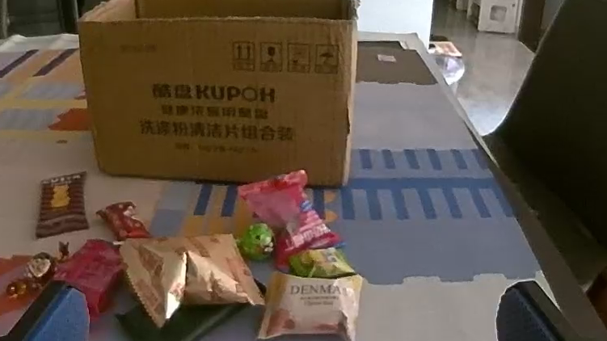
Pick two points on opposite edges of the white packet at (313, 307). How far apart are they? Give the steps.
Physical size ≈ 5.8 cm
Opposite edges: (265, 304), (358, 311)
Size in pixels = √((358 − 265)² + (311 − 304)²) = 93 px
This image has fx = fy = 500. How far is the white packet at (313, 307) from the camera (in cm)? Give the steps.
Depth = focal length × physical size ÷ size in pixels = 500 × 5.8 ÷ 93 = 31.2 cm
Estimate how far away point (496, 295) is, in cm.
31.9
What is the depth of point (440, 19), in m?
3.891
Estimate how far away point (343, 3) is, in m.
0.495
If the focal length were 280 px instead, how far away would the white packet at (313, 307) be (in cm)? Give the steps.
Depth = focal length × physical size ÷ size in pixels = 280 × 5.8 ÷ 93 = 17.5 cm
